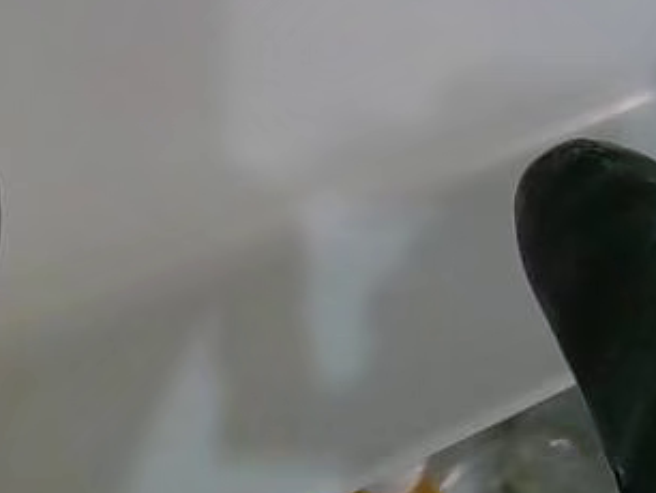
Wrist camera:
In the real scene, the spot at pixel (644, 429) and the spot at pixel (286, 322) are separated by 18.0 cm, point to point.
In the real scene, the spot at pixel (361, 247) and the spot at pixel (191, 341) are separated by 6.2 cm, point to point.
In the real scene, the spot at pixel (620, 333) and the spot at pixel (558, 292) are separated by 1.4 cm, point to point.
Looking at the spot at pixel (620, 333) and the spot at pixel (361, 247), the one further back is the spot at pixel (361, 247).
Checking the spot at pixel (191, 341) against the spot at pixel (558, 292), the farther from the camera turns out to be the spot at pixel (191, 341).
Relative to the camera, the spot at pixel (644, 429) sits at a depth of 8.1 cm.
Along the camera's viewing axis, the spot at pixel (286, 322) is 25.7 cm out.
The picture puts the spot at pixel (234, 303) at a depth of 25.8 cm.
